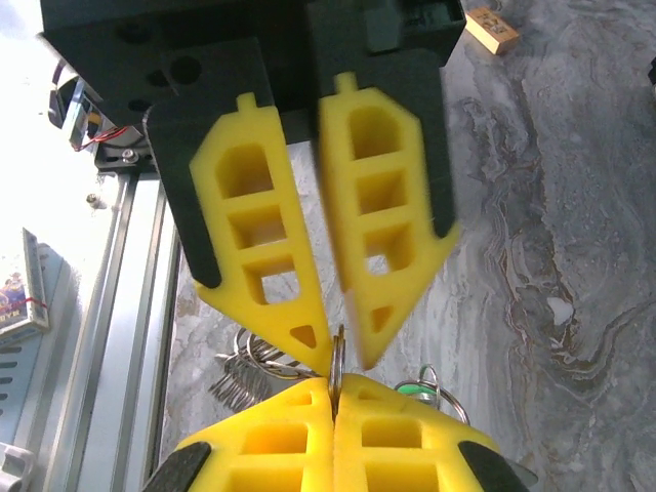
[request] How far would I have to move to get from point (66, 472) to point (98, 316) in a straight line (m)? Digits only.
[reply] 0.104
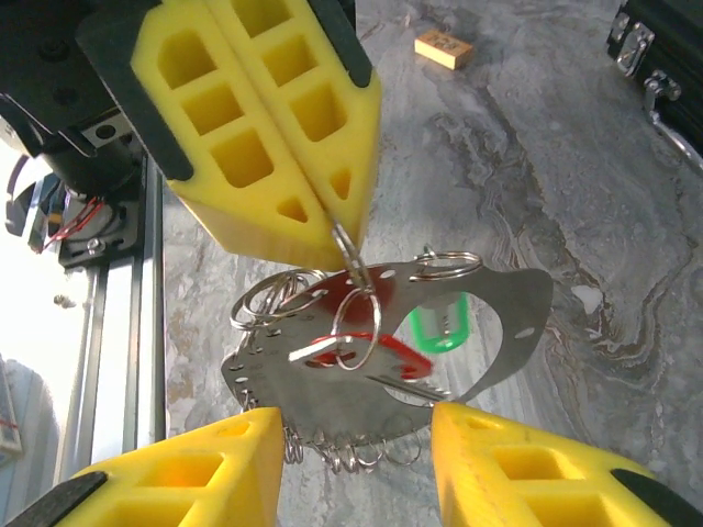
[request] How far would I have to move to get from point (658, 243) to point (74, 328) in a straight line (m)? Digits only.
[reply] 0.438
